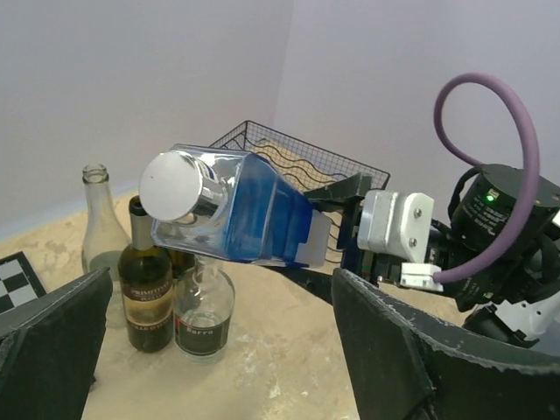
Which is closer to the hand's fingertips, the wine bottle @ (146,276) or the blue bottle @ (231,214)? Answer in a sentence. -> Comparing the wine bottle @ (146,276) with the blue bottle @ (231,214), the fingertips are nearer to the blue bottle.
Advance the TCP 1 in along its approach direction: would it remain short of the silver cap? Write 1 for yes and 0 for no. -> 1
How far forward along the gripper's axis does the label @ (200,340) sit relative to the gripper's fingertips? Use inches. Answer in a sentence. -> The axial distance from the jaws to the label @ (200,340) is 5.8 in.
gripper to the label @ (200,340): go left or go right? Answer in a sentence. -> In this image, the label @ (200,340) sits on the gripper's left.
